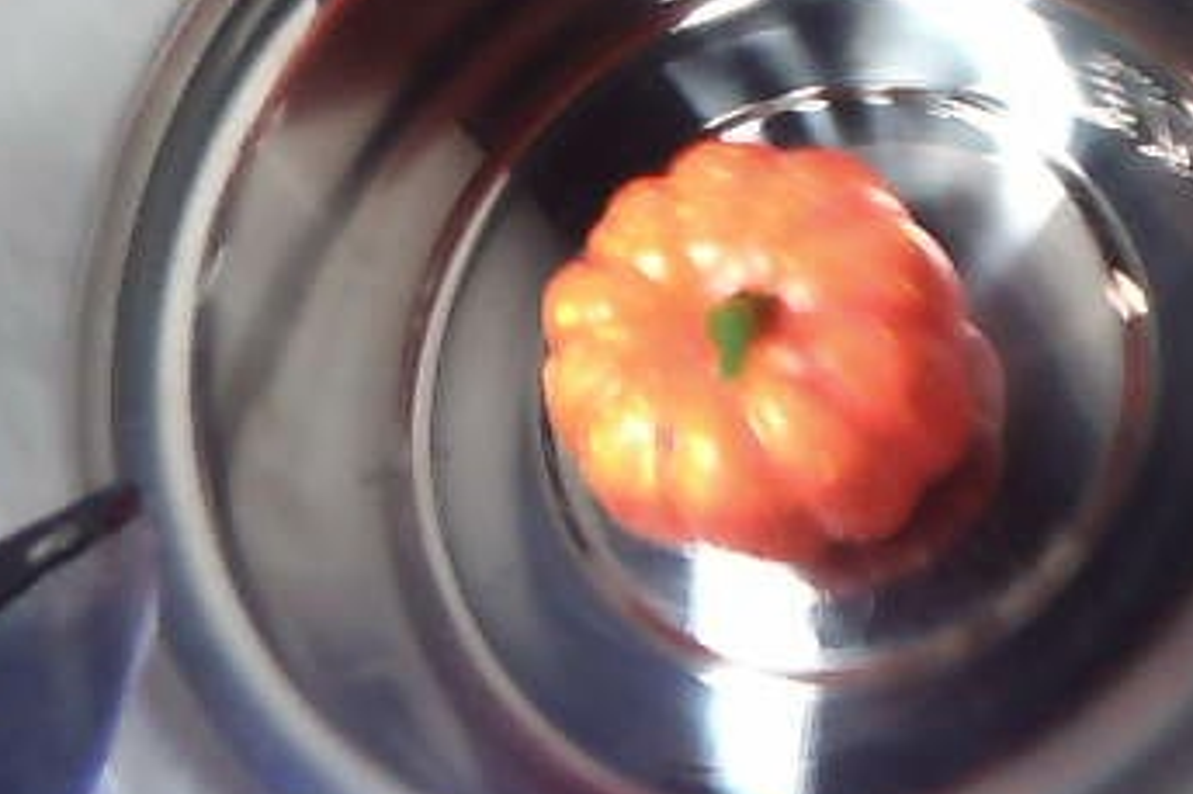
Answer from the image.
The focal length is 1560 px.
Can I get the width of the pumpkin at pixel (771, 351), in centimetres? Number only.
8.4
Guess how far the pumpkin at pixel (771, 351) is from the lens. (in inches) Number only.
10.6
